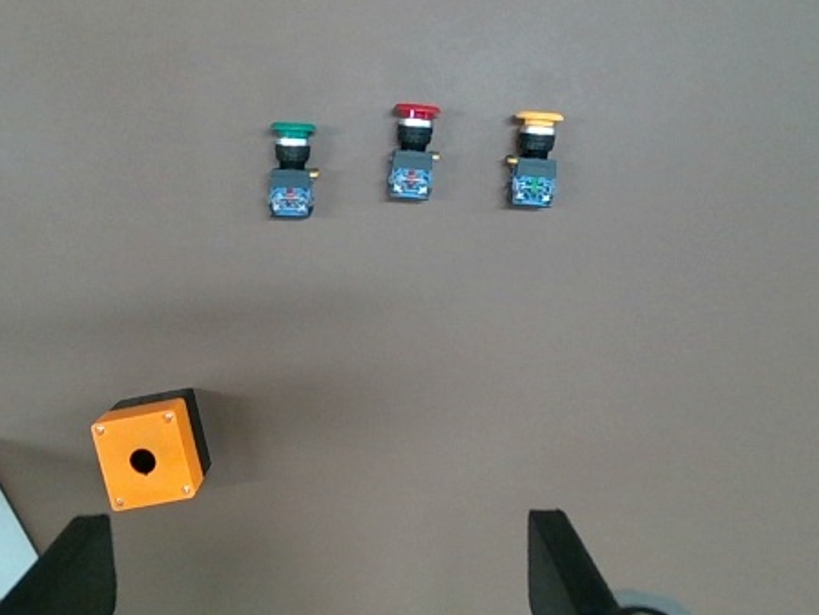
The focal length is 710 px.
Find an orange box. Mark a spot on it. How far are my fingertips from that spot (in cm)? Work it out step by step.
Where the fingertips would meet: pixel (320, 524), depth ≈ 16.4 cm
Orange box: pixel (150, 438), depth ≈ 58.1 cm
Ahead = object depth - fingertip depth = 58.1 - 16.4 = 41.7 cm
Right of the fingertips ≈ -16.8 cm
Down from the fingertips ≈ 8.2 cm
Total distance = √(ahead² + right² + down²) = √(41.7² + (-16.8)² + 8.2²) = 45.7 cm
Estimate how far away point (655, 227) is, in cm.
61.4
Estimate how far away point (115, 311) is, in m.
0.63
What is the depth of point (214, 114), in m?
0.60
